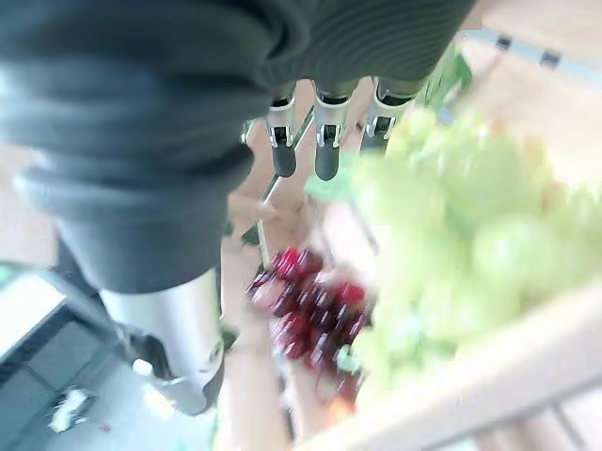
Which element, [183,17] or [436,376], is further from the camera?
[436,376]

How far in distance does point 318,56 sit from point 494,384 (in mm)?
146

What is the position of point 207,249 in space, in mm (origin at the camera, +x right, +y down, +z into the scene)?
(-20, 2, 74)

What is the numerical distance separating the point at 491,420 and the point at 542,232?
10.5cm

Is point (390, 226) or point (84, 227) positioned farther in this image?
point (390, 226)

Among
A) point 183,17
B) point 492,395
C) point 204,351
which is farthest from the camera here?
point 492,395

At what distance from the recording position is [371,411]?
0.17m

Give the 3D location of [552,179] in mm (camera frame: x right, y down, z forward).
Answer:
(119, -27, 133)

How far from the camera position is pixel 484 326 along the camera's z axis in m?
0.13

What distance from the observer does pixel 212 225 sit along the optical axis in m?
0.07

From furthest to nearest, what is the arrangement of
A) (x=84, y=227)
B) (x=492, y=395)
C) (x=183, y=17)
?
(x=492, y=395)
(x=84, y=227)
(x=183, y=17)

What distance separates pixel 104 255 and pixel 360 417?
0.18 meters

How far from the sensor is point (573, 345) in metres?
0.11

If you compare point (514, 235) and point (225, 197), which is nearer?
point (225, 197)

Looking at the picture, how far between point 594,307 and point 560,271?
1.7 cm

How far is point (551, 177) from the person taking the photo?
0.14m

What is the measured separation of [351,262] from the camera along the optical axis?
15.48 inches

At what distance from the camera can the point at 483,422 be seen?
0.16 metres

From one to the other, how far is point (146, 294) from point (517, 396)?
0.538 feet

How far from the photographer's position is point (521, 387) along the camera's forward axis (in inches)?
5.14

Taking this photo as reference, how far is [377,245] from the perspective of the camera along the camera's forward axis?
36.4cm

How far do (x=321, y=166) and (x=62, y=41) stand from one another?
0.542 ft

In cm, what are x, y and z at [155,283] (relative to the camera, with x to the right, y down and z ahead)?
(-3.3, 1.1, 7.4)
